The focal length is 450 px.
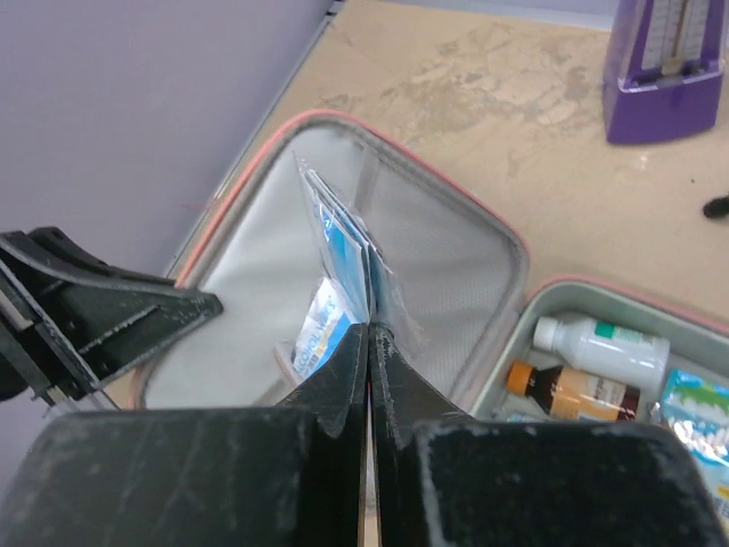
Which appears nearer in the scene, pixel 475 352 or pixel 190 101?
pixel 475 352

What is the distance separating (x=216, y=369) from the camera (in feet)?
0.91

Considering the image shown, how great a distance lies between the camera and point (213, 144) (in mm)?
686

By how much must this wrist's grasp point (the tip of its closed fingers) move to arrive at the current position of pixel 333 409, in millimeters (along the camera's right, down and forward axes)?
(-6, 5, -71)

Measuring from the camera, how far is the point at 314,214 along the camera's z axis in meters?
0.15

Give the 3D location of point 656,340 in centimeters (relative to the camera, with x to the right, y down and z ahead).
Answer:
(22.5, 4.7, 35.3)

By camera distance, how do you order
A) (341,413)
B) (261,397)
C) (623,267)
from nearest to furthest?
(341,413), (261,397), (623,267)

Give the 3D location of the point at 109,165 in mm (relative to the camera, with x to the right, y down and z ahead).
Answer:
(-348, -151, 585)

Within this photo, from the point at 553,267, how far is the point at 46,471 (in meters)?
0.46

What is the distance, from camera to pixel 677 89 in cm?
39.0

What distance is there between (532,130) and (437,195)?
0.867 feet

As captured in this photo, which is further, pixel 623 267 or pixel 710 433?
pixel 623 267

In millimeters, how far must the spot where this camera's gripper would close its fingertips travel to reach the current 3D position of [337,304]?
17

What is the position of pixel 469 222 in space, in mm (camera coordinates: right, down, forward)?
(68, -41, 319)

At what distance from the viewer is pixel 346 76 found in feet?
2.10

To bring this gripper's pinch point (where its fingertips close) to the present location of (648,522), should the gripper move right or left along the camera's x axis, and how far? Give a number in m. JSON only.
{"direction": "right", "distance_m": 0.019}

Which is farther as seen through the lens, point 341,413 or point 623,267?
point 623,267

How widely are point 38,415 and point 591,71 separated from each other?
0.87m

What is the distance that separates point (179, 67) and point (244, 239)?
46.0 centimetres

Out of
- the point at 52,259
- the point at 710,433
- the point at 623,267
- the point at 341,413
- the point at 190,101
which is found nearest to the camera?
the point at 341,413

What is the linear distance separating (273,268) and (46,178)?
43.7 cm

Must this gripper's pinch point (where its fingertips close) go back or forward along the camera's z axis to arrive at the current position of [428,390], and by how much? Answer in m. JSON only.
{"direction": "back", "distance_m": 0.060}

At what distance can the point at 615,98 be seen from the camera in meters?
0.42

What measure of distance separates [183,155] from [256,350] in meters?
0.48

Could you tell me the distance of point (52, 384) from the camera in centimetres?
23.7

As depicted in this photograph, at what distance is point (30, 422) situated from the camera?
2.112 ft

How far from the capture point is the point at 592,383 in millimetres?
358
